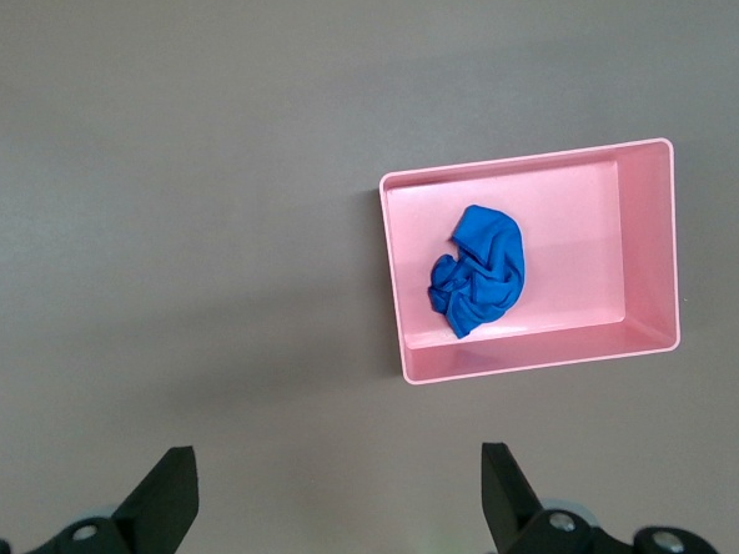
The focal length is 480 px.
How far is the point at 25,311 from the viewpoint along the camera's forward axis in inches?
25.28

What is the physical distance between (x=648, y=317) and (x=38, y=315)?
2.612 ft

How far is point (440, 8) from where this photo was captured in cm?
58.1

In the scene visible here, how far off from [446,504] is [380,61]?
605 mm

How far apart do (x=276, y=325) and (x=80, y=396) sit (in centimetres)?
29.2

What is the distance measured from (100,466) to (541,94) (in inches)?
30.58

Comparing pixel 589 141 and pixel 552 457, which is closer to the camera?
pixel 589 141

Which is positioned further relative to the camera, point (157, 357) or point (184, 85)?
point (157, 357)

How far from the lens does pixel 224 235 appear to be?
626mm

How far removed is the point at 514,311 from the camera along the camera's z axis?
644mm

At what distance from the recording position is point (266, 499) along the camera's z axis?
0.685 meters

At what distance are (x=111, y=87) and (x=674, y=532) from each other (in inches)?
27.26

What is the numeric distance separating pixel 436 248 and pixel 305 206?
0.178 meters

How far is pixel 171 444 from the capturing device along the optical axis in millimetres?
672

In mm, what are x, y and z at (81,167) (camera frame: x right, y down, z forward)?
(-367, -139, 613)

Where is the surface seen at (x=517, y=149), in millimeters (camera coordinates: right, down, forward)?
(187, -162, 608)

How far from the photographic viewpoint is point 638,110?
1.968ft

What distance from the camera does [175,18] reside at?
0.584 metres

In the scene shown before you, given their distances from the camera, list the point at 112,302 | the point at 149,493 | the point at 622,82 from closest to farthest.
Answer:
the point at 149,493
the point at 622,82
the point at 112,302

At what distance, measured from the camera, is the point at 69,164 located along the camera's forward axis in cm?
61.2

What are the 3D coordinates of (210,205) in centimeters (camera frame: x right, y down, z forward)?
(-20.4, -9.2, 62.0)

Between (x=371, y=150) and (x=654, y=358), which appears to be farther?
(x=654, y=358)

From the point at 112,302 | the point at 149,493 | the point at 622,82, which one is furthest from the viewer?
the point at 112,302
